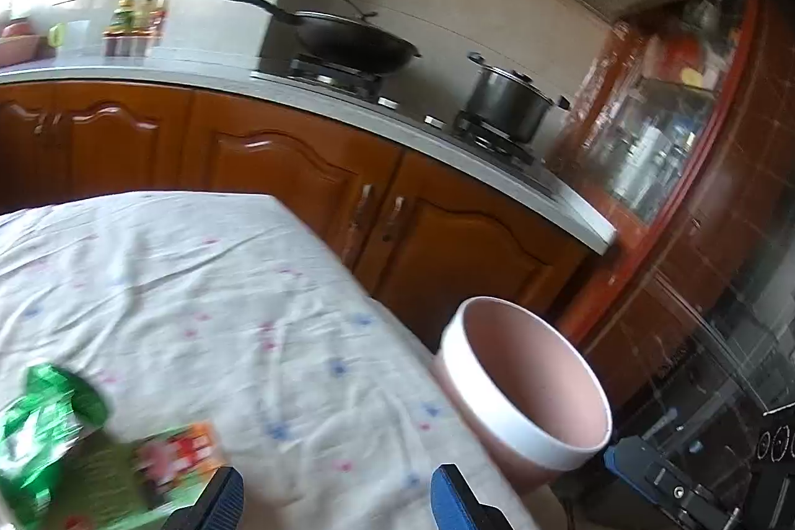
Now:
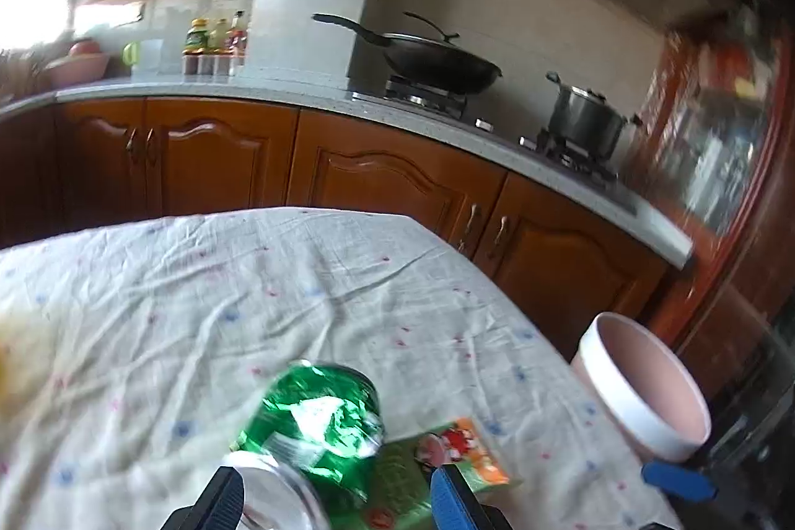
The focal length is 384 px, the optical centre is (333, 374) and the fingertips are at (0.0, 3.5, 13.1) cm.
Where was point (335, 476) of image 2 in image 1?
[23, 481]
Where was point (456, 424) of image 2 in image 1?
[192, 429]
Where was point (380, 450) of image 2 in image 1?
[84, 456]
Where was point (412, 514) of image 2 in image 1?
[112, 527]
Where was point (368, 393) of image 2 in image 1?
[75, 394]
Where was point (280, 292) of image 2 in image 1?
[87, 283]
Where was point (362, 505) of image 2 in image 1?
[43, 514]
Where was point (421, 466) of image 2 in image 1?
[139, 477]
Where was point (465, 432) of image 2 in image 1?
[199, 440]
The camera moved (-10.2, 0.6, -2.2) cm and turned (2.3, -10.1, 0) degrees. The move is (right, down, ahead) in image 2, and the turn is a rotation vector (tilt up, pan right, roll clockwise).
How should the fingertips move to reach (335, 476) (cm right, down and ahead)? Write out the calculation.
In image 1: (23, 481)
Lens distortion: too large to triangulate
Estimated depth ~ 15.0 cm
Right of the camera = (x - centre x) * depth / focal length = (335 - 333) * 15.0 / 384 = 0.1 cm
Down from the camera = (y - centre y) * depth / focal length = (476 - 374) * 15.0 / 384 = 4.0 cm
Offset = (right, down, depth) - fingertips = (0.1, 4.0, 15.0) - (0.0, 3.5, 13.1) = (0.1, 0.5, 1.9) cm
Would closing now pinch that exact spot? no
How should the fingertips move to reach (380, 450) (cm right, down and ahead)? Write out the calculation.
In image 1: (84, 456)
Lens distortion: too large to triangulate
Estimated depth ~ 17.9 cm
Right of the camera = (x - centre x) * depth / focal length = (380 - 333) * 17.9 / 384 = 2.2 cm
Down from the camera = (y - centre y) * depth / focal length = (450 - 374) * 17.9 / 384 = 3.5 cm
Offset = (right, down, depth) - fingertips = (2.2, 3.5, 17.9) - (0.0, 3.5, 13.1) = (2.2, 0.0, 4.8) cm
Would closing now pinch that exact spot? no
